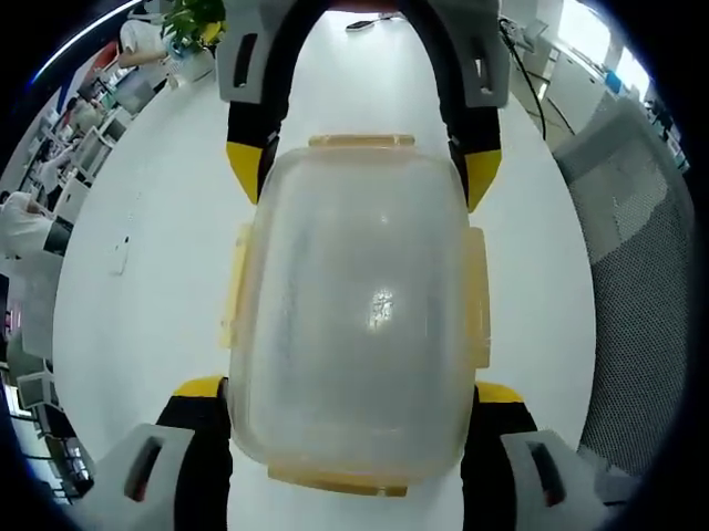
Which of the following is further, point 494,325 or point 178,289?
point 178,289

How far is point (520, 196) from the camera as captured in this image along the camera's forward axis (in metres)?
0.179

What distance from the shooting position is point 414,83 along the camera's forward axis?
0.808ft

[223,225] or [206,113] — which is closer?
[223,225]

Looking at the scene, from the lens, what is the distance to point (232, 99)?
2.81 inches

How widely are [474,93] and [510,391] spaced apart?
12.7 centimetres

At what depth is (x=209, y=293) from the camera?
18.5 centimetres

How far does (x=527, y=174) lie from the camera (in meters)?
0.185

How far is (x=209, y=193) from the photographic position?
0.727ft

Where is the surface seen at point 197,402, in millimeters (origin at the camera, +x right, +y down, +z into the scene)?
(-60, 50, 67)

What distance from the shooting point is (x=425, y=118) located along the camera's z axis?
21.8 centimetres

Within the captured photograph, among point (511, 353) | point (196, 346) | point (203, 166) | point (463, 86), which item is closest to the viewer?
point (463, 86)

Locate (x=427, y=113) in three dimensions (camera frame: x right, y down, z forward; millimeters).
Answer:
(89, -191, 222)

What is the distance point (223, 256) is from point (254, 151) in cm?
12.9

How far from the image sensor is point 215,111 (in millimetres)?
291

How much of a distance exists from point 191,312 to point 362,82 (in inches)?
14.27

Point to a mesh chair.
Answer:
(643, 266)

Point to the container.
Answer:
(357, 321)

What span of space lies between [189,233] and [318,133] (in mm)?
179

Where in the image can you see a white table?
(144, 310)
